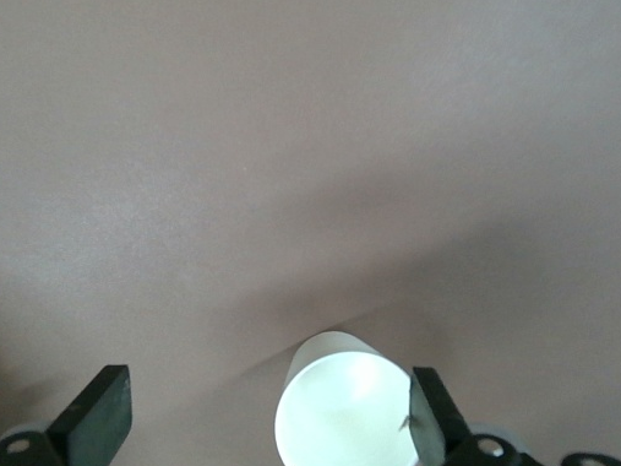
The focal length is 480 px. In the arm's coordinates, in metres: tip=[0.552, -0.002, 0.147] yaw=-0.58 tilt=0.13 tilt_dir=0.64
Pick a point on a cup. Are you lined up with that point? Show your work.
Cup: pixel (325, 456)
Going straight down, the gripper lands at: (275, 314)
Error right in the picture: about 0.026 m
Error up in the picture: about -0.067 m
Picture right, in the arm's axes = (cos(yaw), sin(yaw)) = (cos(-0.58), sin(-0.58)) = (0.836, -0.548)
Picture up, in the arm's axes = (-sin(yaw), cos(yaw)) = (0.548, 0.836)
Move = error right * picture right + error up * picture up = 0.026 * (0.836, -0.548) + (-0.067) * (0.548, 0.836) = (-0.015, -0.070) m
Goal = tip + move = (0.552, -0.002) + (-0.015, -0.070) = (0.537, -0.072) m
Distance to move = sqrt((-0.015)^2 + (-0.070)^2) = 0.072 m
Lined up (within 0.02 m)? 0.072 >= 0.02, so no
